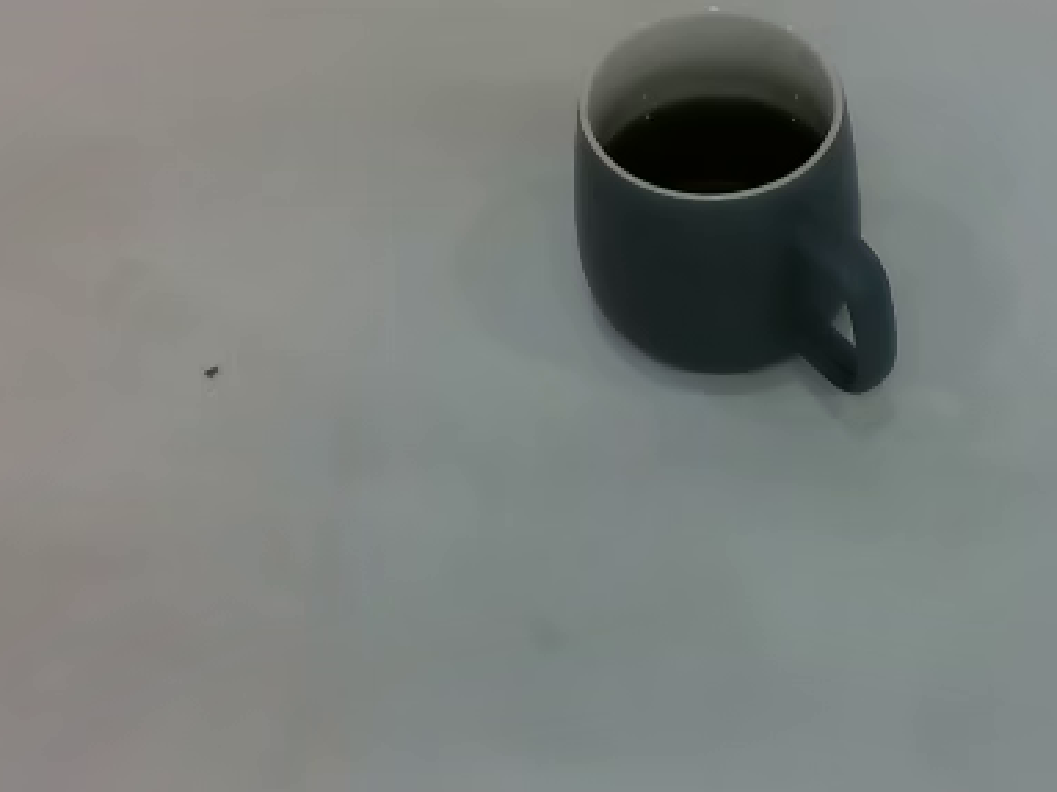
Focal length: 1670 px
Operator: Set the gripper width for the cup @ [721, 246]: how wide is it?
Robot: roughly 9.3cm
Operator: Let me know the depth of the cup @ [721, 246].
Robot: roughly 50.5cm
